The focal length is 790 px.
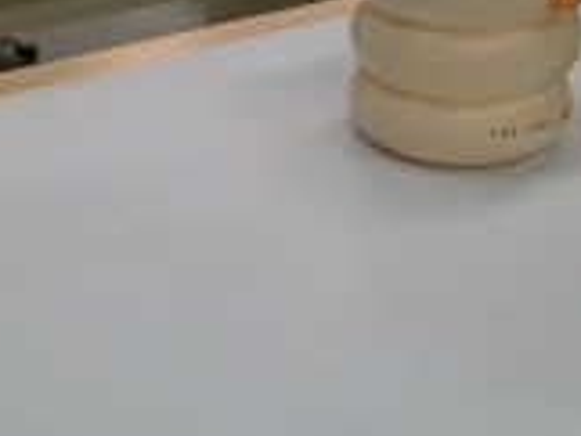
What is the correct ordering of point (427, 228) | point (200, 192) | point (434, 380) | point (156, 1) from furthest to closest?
1. point (156, 1)
2. point (200, 192)
3. point (427, 228)
4. point (434, 380)

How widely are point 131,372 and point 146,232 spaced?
0.084 meters

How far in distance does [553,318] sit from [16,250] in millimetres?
203

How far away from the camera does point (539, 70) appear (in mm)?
346

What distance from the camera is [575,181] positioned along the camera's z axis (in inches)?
14.24

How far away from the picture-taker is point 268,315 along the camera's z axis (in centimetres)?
27.8

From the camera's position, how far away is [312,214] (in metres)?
0.336

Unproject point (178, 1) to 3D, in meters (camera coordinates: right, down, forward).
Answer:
(-0.241, -0.464, 1.638)

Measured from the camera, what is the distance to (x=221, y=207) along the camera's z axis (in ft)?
1.115

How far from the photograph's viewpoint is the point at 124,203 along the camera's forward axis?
0.343 metres

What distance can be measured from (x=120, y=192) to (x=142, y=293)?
0.260 feet

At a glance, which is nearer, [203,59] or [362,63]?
[362,63]

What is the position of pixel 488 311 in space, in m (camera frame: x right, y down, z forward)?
(0.066, 0.032, 0.282)

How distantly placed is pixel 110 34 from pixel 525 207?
4.547 ft

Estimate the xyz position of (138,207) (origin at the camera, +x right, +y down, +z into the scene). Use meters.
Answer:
(-0.067, -0.005, 0.339)

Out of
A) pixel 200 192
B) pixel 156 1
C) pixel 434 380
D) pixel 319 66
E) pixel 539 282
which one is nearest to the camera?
pixel 434 380

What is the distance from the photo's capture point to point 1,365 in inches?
9.88

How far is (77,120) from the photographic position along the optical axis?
0.419 m

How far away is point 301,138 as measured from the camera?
0.397m

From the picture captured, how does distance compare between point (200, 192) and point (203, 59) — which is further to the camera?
point (203, 59)

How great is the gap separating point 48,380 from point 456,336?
13.4 centimetres

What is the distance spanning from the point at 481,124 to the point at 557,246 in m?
0.065

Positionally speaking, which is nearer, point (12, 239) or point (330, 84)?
point (12, 239)
